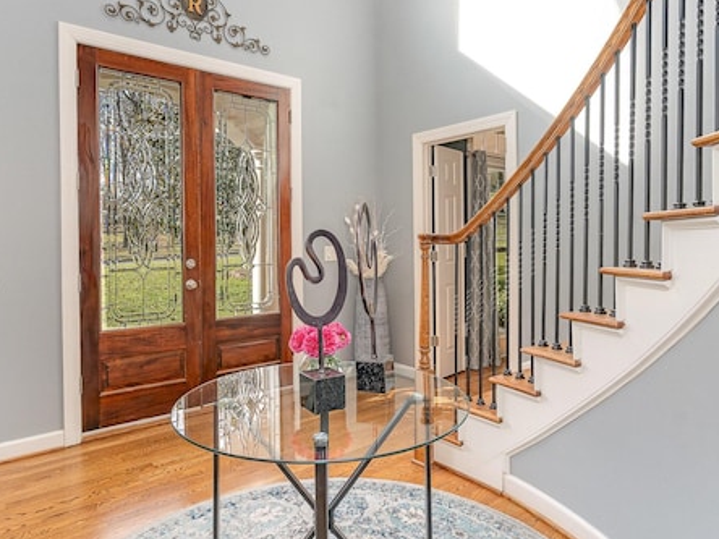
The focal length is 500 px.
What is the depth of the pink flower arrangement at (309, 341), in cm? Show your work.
Edges: (288, 344), (351, 337)
True size ~ 22.5 cm
Size in pixels = sqrt((351 - 288)**2 + (344 - 337)**2) = 63 px
Distance = focal length * true size / size in pixels = 500 * 22.5 / 63 = 178.6 cm
